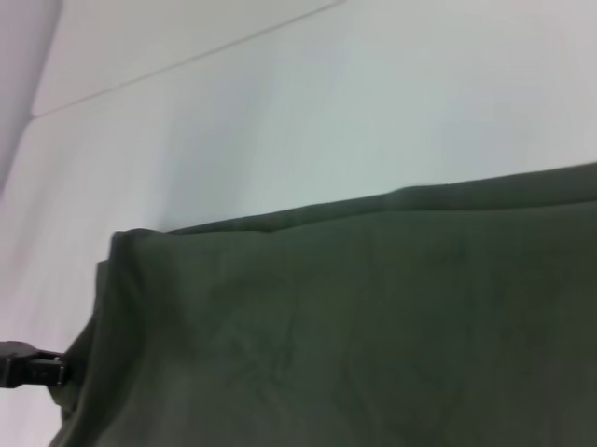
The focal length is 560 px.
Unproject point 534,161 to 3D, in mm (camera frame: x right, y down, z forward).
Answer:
(129, -36, 320)

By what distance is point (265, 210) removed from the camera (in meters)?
0.453

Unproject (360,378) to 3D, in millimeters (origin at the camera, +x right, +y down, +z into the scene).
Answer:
(34, 94, 345)

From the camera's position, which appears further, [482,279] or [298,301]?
[298,301]

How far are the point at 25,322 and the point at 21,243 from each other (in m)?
0.125

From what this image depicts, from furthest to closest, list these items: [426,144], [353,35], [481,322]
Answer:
[353,35] → [426,144] → [481,322]

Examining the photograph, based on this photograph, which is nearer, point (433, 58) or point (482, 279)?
point (482, 279)

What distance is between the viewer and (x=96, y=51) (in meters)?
0.787

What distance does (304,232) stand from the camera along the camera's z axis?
16.38 inches

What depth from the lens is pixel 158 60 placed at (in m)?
0.655

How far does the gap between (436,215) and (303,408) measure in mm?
150

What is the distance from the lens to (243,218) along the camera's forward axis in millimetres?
467

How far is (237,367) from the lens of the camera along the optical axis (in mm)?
415

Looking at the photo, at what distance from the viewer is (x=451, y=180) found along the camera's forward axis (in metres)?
0.351

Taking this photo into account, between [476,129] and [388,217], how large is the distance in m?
0.077

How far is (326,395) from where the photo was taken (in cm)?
35.9

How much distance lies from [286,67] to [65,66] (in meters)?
0.497

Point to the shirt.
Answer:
(373, 317)
